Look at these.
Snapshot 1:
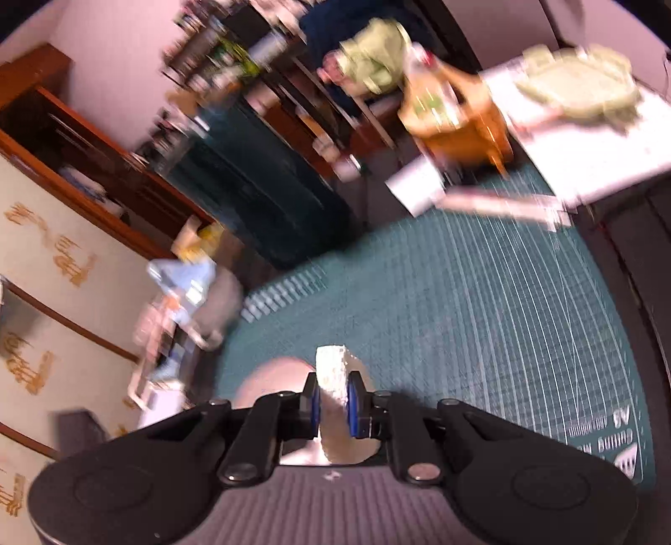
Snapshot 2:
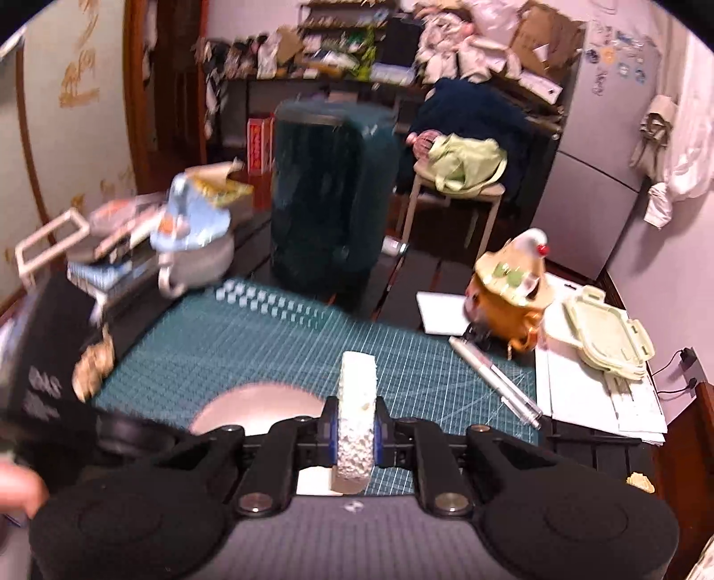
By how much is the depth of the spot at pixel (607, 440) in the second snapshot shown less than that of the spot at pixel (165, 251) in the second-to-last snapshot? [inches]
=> 64.4 in
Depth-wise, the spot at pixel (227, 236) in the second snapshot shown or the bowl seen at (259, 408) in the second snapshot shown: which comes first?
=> The bowl seen at (259, 408) in the second snapshot shown
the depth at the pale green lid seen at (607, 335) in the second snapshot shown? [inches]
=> 14.9 in
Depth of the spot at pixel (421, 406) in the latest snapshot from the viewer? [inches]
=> 12.4 in
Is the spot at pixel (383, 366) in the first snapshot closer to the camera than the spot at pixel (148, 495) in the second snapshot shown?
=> Nope
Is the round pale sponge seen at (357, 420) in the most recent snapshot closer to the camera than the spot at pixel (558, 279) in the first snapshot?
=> Yep
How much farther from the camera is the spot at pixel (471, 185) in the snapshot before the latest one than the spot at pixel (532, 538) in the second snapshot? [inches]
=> 9.5 in
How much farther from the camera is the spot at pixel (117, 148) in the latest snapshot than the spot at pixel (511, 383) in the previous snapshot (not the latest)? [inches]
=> 44.0 in
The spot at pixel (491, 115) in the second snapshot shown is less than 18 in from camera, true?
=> Nope
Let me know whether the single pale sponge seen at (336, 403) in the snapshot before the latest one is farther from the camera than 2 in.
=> Yep
